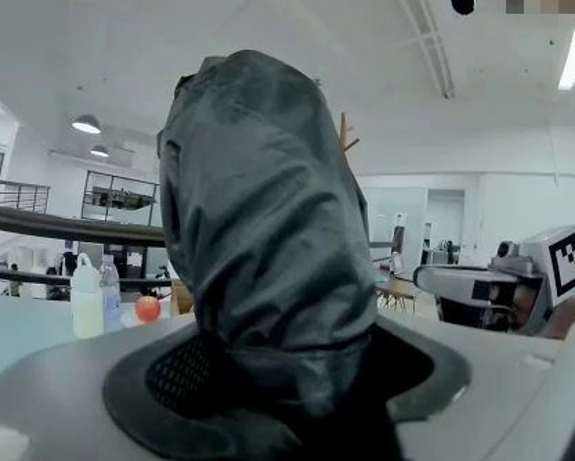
Q: So how far is the spot at pixel (x=454, y=140) from the spot at pixel (x=292, y=47) in meters?
A: 2.93
Q: Is the spot at pixel (x=454, y=140) nearer than 6 meters to the camera or not?
A: Yes
Q: Need the closer of the spot at pixel (x=293, y=26) and the spot at pixel (x=470, y=169) to the camera.
A: spot at pixel (x=293, y=26)
